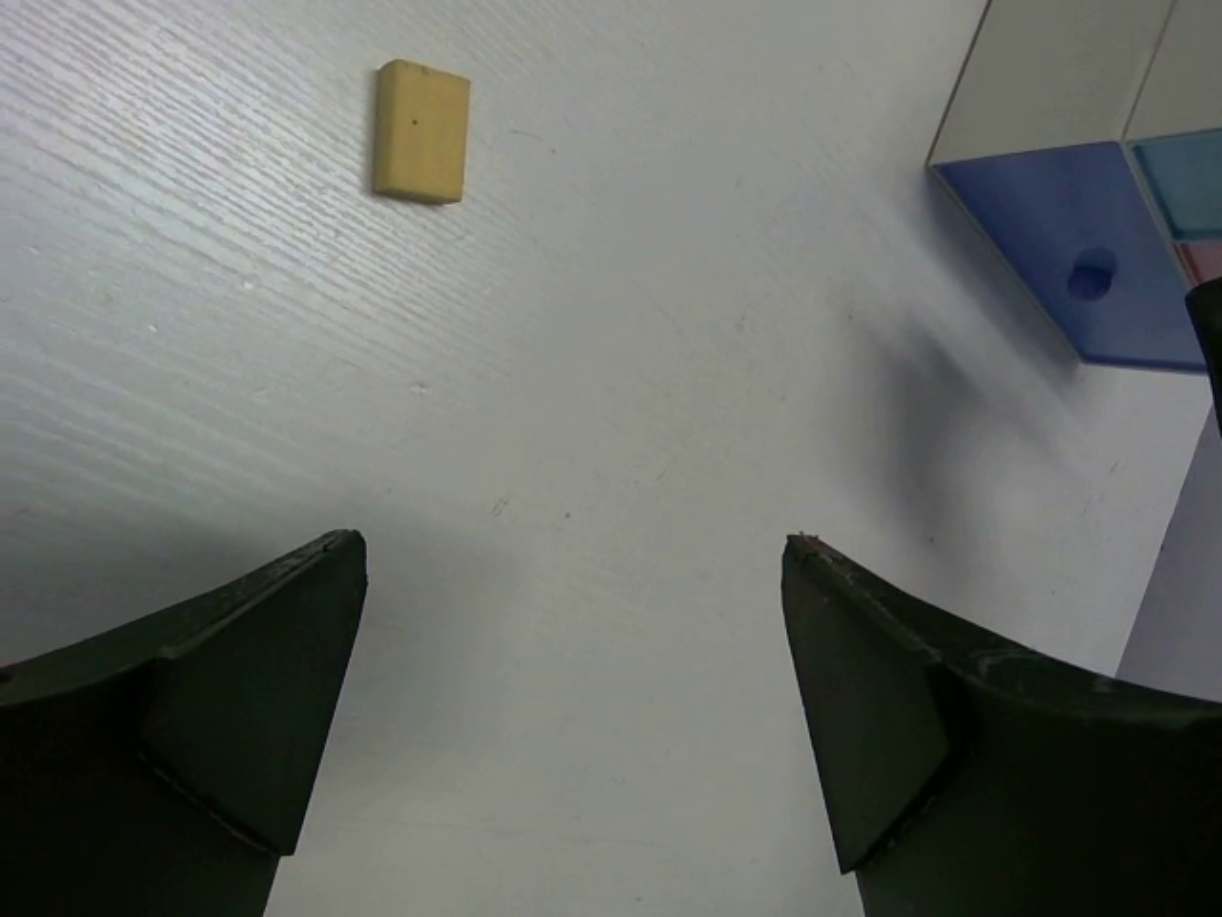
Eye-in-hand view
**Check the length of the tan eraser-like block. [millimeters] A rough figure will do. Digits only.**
34

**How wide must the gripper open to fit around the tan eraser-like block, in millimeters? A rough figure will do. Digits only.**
24

